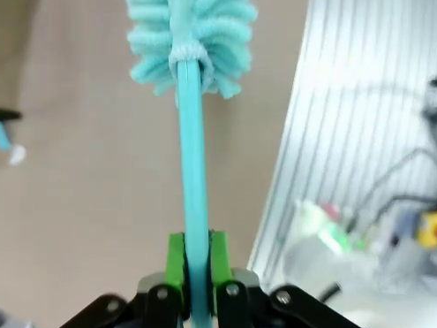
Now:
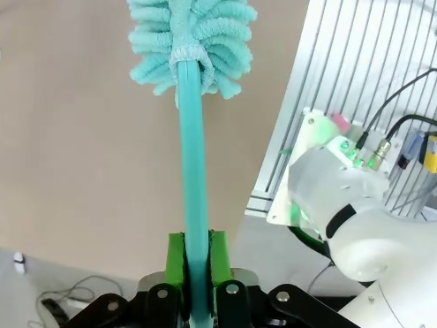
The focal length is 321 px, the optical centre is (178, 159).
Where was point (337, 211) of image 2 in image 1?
[323, 293]
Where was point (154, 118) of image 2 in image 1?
[157, 215]
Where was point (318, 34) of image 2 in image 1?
[306, 132]
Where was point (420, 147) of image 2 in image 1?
[411, 224]
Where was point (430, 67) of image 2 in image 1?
[415, 148]
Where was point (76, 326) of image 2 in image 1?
on the gripper
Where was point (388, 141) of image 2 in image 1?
[377, 221]
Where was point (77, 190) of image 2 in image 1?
[88, 273]
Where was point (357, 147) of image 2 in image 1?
[348, 231]
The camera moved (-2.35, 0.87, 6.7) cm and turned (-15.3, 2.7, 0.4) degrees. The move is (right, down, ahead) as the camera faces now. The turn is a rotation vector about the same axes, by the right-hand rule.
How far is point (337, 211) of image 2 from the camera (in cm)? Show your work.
In image 1: (323, 293)
Lens distortion: too large to triangulate
Estimated depth ≈ 42.0 cm
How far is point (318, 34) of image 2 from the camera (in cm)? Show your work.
In image 1: (306, 132)
Lens distortion: too large to triangulate
Estimated depth ≈ 47.9 cm
